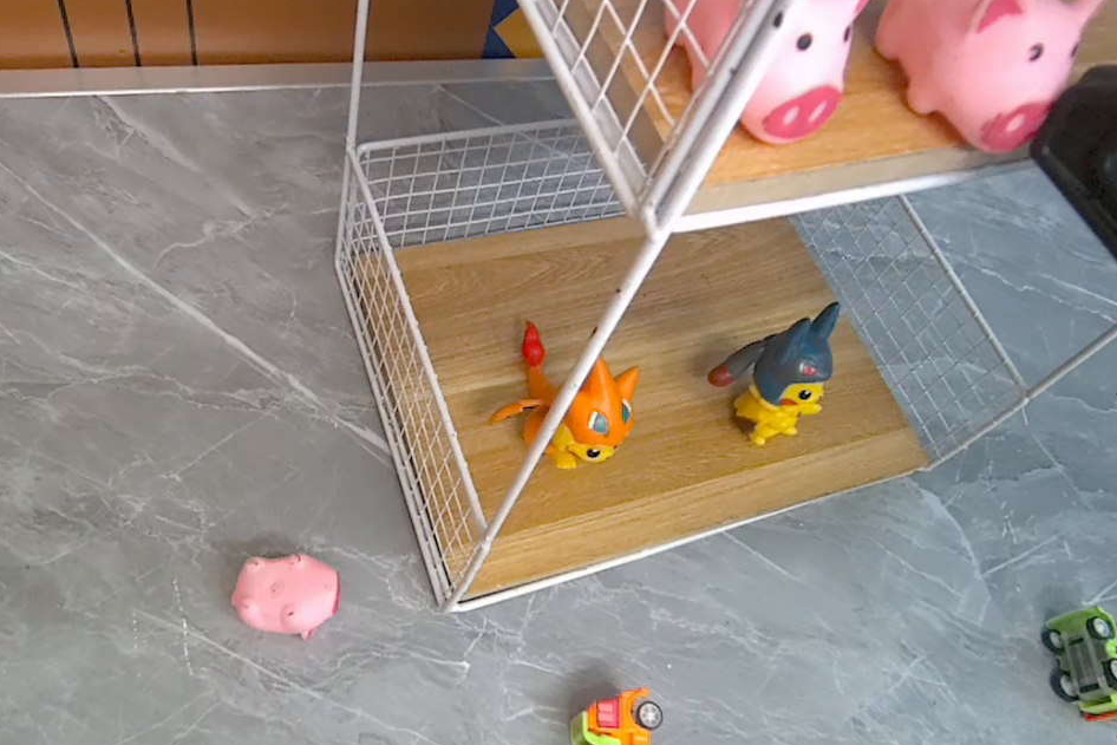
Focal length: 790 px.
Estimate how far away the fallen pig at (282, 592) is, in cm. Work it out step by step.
Physical span ≈ 4.5 cm
Edges: (235, 585), (339, 602)
Span in the image = √((339 − 235)² + (602 − 585)²) = 105 px
Depth = focal length × physical span / span in the image = 790 × 4.5 / 105 = 33.9 cm
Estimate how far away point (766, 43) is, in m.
0.130
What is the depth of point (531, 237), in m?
0.468
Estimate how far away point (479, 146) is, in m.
0.509
